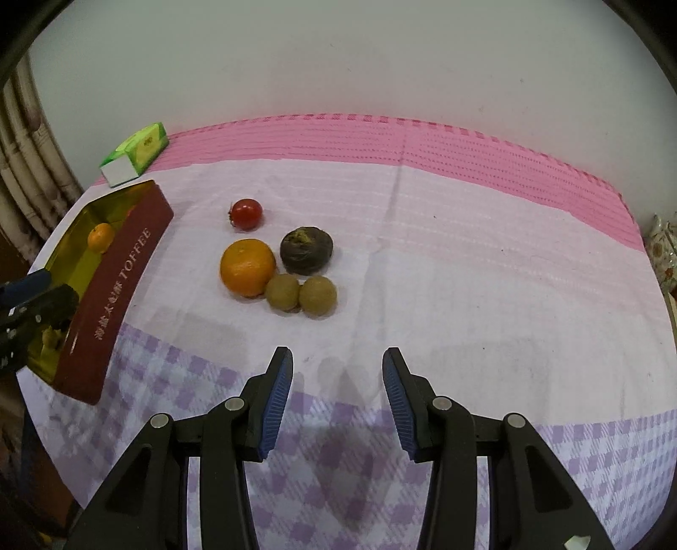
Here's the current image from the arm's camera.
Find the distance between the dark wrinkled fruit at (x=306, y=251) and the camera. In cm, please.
17.7 cm
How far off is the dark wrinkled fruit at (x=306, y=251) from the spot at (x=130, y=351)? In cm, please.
17.0 cm
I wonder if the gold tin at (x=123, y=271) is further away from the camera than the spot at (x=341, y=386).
yes
